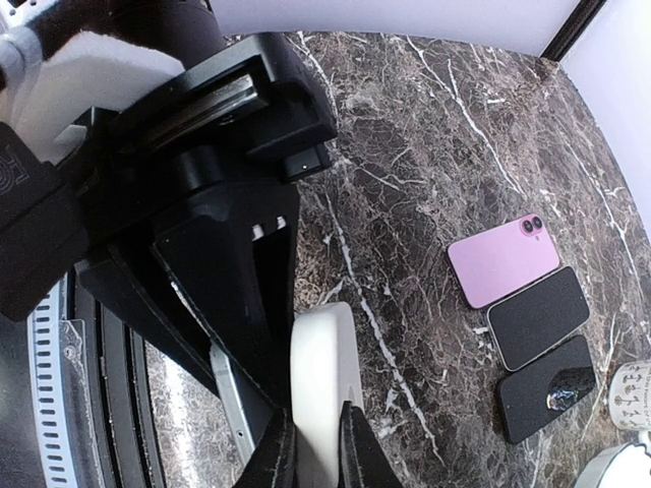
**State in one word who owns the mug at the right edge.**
Unknown

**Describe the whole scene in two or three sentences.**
A black mechanical gripper reaches in from the left over a dark, veined stone-look tabletop. On the right, a pink phone lies beside two dark, phone-shaped items, with a patterned white mug and another white item partly in view at the edge. A smooth white object is at the bottom, near the gripper's jaws.

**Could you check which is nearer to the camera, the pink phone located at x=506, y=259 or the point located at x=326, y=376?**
point located at x=326, y=376

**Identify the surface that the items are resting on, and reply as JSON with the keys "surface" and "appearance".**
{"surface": "tabletop", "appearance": "dark brown-grey marble look with white veins"}

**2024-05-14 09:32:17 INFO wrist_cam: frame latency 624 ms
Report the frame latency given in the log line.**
624 ms

